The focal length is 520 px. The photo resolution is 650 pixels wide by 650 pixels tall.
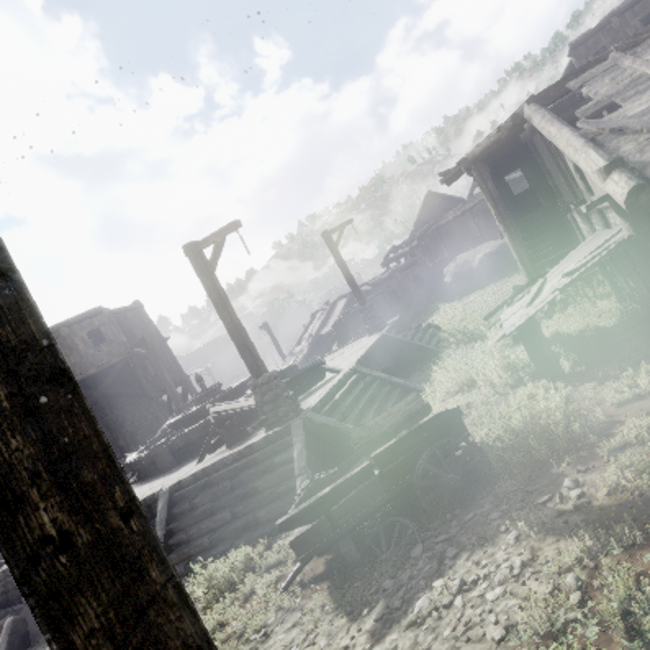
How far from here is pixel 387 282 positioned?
34428 mm

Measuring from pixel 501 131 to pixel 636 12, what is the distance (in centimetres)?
1304

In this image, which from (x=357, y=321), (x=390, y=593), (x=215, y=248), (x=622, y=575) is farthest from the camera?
(x=357, y=321)

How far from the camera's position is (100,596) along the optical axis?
146cm

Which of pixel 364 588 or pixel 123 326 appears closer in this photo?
pixel 364 588

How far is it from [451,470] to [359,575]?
1848 mm

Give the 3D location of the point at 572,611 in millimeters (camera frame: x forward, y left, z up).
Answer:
(4715, -2201, -2481)

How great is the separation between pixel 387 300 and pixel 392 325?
13514mm

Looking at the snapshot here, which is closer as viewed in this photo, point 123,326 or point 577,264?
point 577,264

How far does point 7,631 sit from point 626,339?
48.6 feet

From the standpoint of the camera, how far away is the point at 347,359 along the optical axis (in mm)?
18442

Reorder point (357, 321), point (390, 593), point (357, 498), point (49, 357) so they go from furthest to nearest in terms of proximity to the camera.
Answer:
1. point (357, 321)
2. point (357, 498)
3. point (390, 593)
4. point (49, 357)

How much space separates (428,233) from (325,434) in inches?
1422

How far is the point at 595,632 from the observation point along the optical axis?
437cm

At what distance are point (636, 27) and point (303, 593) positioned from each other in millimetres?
24560

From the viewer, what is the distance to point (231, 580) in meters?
9.95

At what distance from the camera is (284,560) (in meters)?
9.65

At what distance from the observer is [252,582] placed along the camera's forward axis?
9.35m

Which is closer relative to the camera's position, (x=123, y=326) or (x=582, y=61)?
(x=582, y=61)

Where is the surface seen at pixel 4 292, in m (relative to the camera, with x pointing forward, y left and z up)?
(1.50, 0.82, 0.10)

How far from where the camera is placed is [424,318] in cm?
3026

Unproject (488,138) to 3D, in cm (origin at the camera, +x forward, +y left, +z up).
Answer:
(1391, -471, 535)

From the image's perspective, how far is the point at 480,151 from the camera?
14.0 metres
